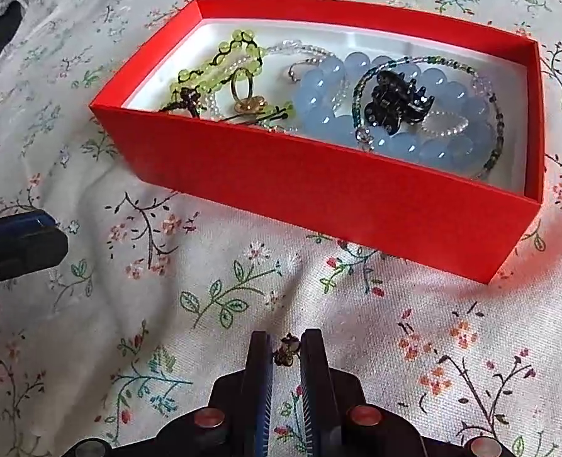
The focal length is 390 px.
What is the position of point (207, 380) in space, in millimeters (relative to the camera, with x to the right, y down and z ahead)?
(-29, 60, 144)

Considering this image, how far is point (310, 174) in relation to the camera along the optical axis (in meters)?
0.128

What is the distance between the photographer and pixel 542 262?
0.133 m

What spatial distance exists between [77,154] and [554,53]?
0.305m

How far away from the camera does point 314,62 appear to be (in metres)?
0.167

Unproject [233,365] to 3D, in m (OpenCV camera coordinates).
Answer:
(-0.019, 0.053, 0.145)

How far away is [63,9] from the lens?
43.1 centimetres

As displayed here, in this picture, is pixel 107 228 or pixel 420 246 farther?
pixel 107 228

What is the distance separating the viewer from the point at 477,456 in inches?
2.38

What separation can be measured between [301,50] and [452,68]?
0.072 m

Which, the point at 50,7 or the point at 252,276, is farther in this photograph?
the point at 50,7

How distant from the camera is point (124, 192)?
0.642 feet

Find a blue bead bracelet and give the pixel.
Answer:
[411, 114]

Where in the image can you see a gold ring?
[245,92]

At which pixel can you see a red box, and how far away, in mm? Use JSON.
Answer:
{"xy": [337, 196], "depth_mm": 133}

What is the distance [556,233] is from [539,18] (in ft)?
0.559

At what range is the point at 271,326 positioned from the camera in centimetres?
14.8

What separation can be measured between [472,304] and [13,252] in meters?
0.183

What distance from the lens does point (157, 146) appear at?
158mm

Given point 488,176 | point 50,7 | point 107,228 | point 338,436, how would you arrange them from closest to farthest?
1. point 338,436
2. point 488,176
3. point 107,228
4. point 50,7
